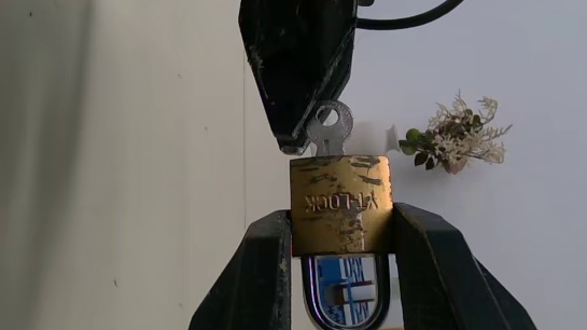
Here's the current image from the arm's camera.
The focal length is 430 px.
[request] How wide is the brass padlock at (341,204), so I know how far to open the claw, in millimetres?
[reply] 24
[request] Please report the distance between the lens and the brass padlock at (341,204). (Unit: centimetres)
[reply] 9.8
